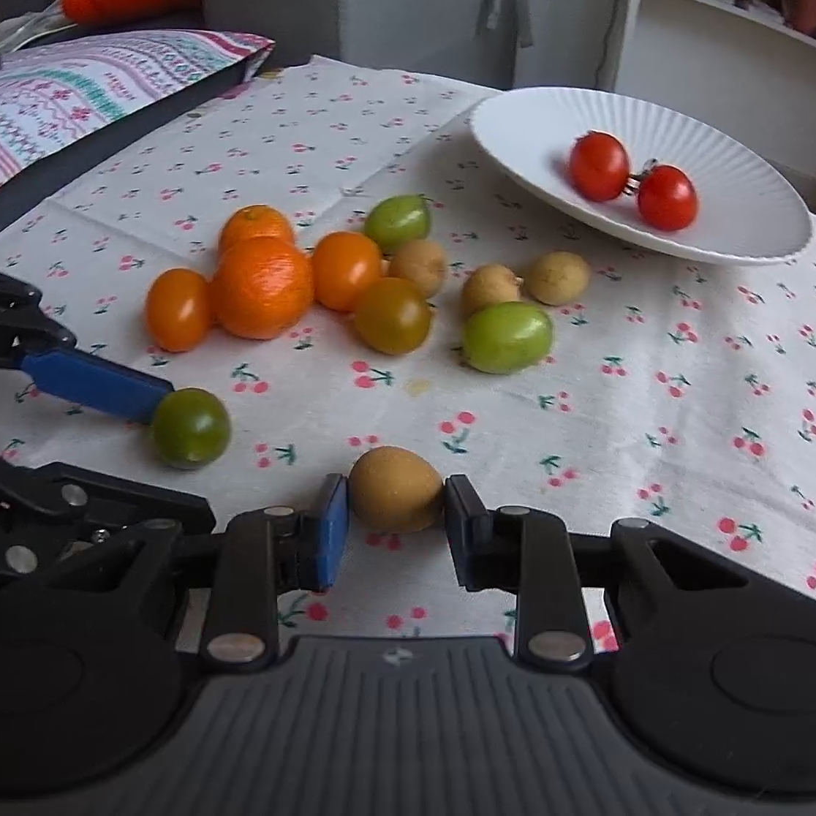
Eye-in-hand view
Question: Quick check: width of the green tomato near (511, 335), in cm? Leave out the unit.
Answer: 3.4

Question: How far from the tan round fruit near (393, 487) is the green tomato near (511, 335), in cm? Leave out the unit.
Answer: 8.2

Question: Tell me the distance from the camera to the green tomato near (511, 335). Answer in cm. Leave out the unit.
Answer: 19.7

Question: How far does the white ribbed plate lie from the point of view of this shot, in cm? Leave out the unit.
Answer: 26.1

